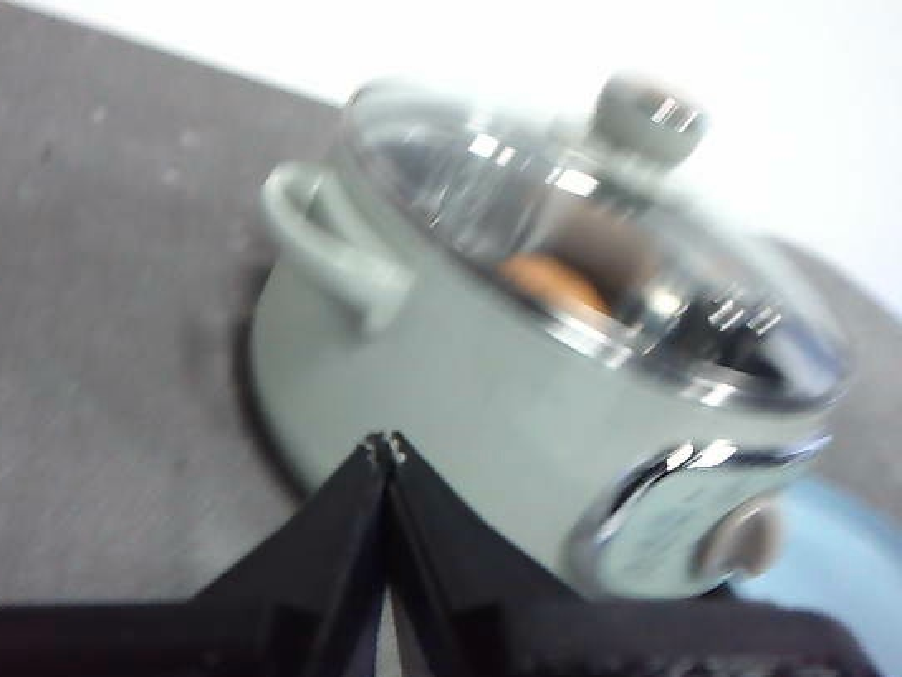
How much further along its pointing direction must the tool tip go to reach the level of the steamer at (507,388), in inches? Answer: 4.1 in
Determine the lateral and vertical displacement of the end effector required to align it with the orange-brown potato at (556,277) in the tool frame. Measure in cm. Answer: Right 8.1 cm, down 4.0 cm
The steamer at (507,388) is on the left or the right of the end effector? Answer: Right
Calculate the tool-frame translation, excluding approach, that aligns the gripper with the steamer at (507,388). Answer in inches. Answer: Right 1.6 in, down 1.5 in
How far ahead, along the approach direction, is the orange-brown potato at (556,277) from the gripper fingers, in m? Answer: 0.222 m
